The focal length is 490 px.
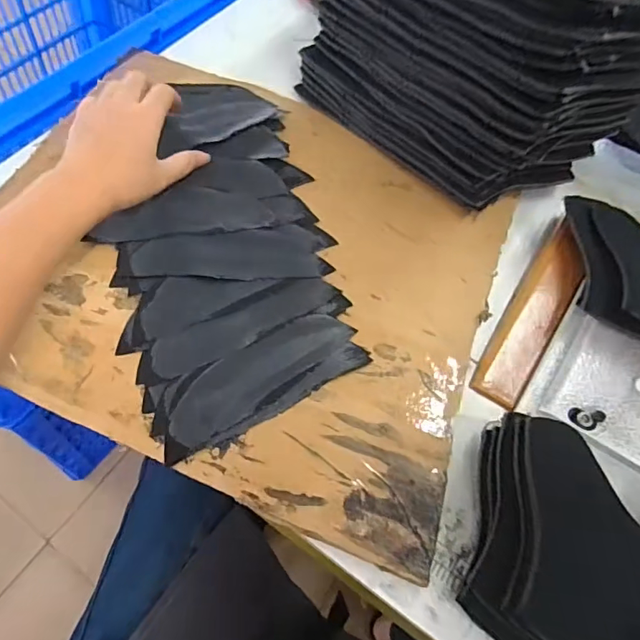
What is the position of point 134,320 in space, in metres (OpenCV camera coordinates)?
(-0.132, 0.000, 0.330)

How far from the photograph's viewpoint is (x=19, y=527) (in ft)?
2.930

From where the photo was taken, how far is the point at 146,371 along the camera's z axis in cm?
31.5

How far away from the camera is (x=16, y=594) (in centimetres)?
79.0

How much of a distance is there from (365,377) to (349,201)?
0.160 metres

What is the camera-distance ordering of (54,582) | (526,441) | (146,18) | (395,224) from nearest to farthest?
(526,441), (395,224), (146,18), (54,582)

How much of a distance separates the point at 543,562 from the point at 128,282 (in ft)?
1.006

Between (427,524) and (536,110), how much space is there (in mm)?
270

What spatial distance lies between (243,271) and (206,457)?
0.453 ft

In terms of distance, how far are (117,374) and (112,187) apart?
130mm

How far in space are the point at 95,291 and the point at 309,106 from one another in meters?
0.266

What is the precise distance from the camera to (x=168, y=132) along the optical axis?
1.321ft

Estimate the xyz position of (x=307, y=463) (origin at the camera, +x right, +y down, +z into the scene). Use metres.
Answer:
(-0.009, 0.089, 0.306)

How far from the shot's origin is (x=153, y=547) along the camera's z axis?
40.7cm

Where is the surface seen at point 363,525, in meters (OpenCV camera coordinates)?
(0.024, 0.121, 0.294)

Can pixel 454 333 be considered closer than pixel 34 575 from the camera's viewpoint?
Yes

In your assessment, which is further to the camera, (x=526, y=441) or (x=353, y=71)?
(x=353, y=71)

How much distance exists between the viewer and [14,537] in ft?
2.907

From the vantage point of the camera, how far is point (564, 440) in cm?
30.3

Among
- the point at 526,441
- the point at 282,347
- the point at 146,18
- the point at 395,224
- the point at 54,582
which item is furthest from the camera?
the point at 54,582

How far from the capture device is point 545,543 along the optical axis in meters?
0.273

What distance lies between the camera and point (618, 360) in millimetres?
356
